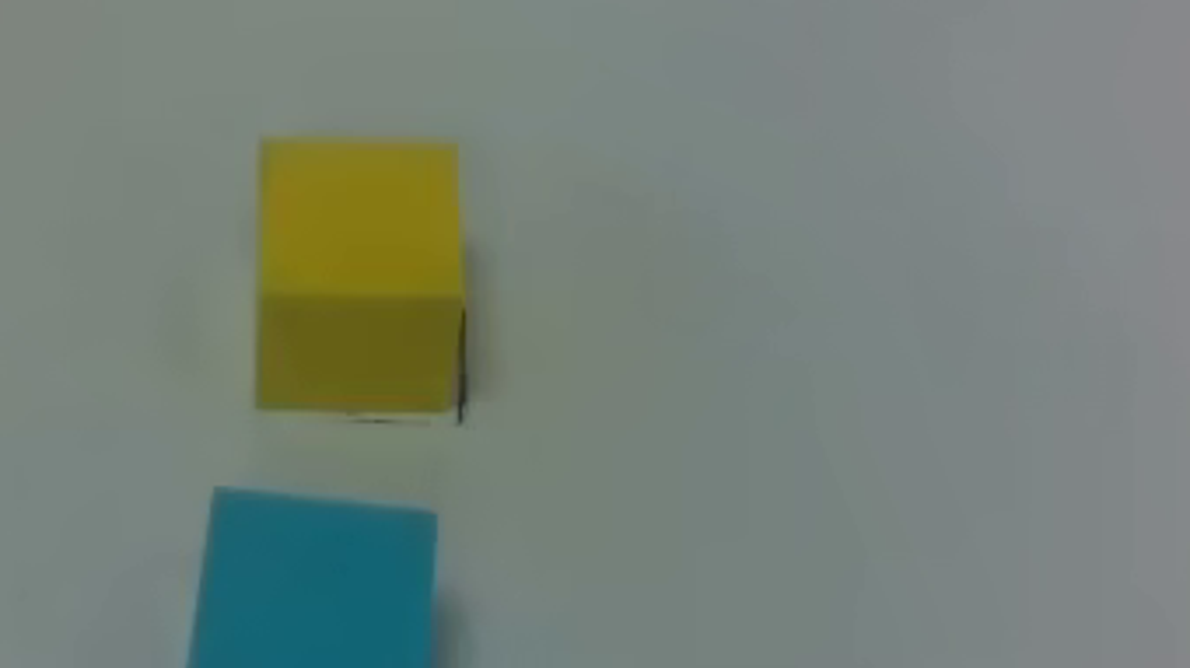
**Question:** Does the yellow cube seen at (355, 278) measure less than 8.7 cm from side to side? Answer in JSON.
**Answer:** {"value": true}

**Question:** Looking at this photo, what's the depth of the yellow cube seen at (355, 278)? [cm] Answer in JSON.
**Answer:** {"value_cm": 41.3}

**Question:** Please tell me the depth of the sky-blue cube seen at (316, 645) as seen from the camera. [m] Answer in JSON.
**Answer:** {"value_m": 0.365}

